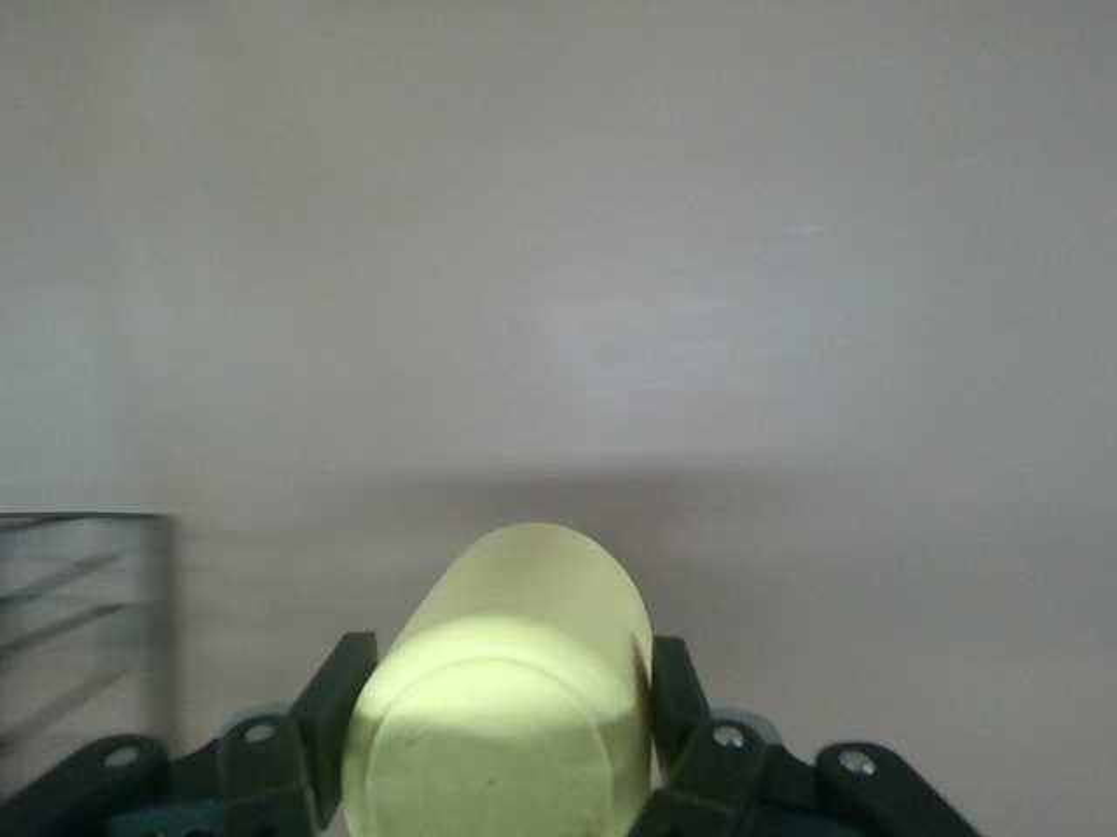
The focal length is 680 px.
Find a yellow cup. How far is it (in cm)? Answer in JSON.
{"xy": [498, 724], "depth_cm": 12.1}
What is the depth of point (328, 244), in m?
0.390
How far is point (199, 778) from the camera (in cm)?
10.8
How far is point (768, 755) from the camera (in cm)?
11.1
